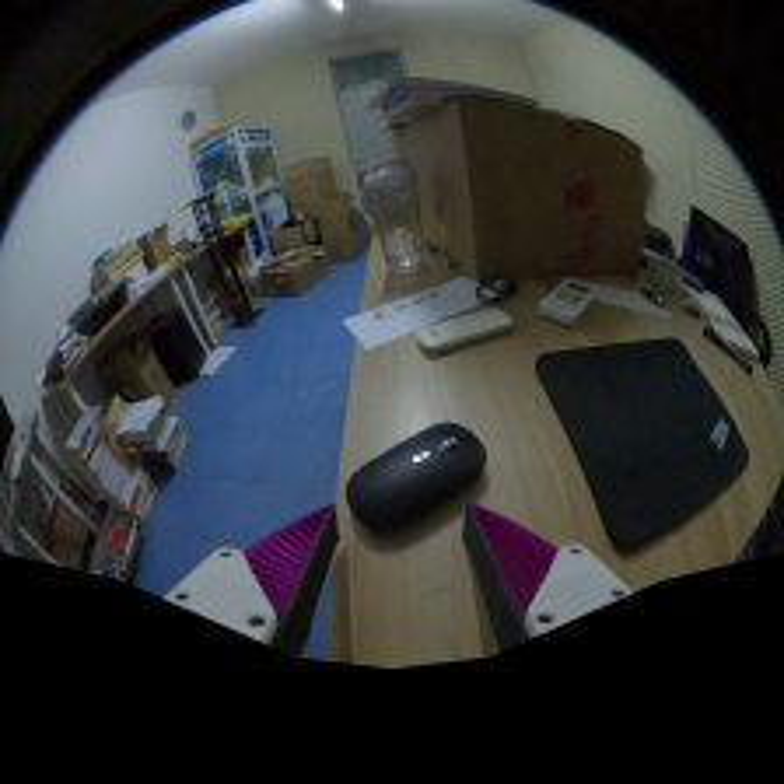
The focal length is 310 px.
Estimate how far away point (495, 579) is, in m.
0.086
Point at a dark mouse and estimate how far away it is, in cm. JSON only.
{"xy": [421, 470], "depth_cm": 19.4}
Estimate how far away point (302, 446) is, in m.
1.234
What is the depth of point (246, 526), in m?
0.963
